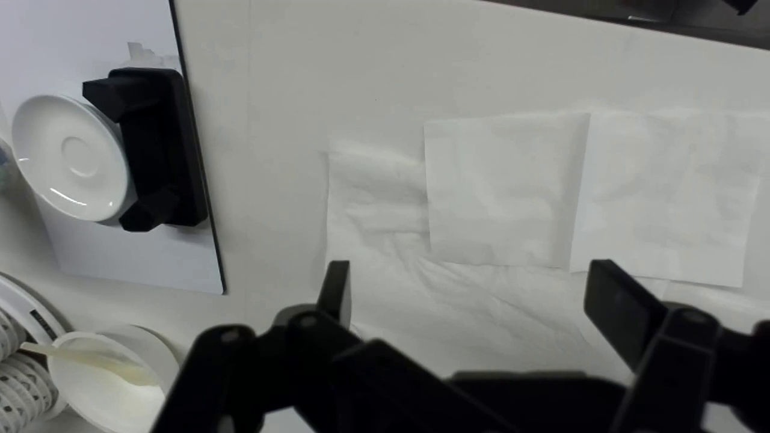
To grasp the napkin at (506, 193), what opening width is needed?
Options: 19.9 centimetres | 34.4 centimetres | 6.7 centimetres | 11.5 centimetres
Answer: 11.5 centimetres
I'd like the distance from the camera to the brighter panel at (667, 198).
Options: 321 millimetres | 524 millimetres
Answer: 321 millimetres
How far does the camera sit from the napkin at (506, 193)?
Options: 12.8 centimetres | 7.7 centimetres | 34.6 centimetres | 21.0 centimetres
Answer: 34.6 centimetres
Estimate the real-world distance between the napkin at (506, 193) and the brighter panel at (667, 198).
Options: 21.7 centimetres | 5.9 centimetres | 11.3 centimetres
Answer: 11.3 centimetres
